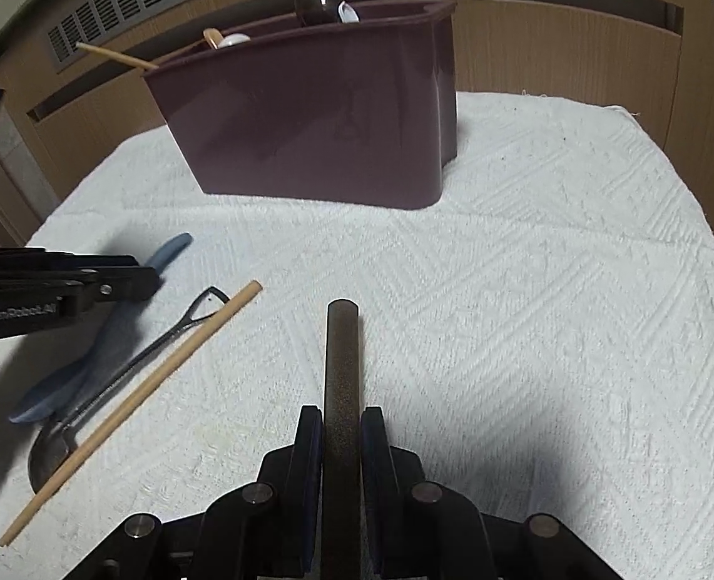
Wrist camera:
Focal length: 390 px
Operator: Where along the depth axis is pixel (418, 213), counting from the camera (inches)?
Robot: Depth: 8 inches.
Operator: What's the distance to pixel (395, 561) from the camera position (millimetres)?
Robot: Maybe 60 millimetres.
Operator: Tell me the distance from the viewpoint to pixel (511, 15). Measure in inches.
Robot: Its depth is about 10 inches.
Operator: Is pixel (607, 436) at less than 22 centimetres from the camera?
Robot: yes
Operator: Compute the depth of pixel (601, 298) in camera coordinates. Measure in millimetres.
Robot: 148 millimetres from the camera.
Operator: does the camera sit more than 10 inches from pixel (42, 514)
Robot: no
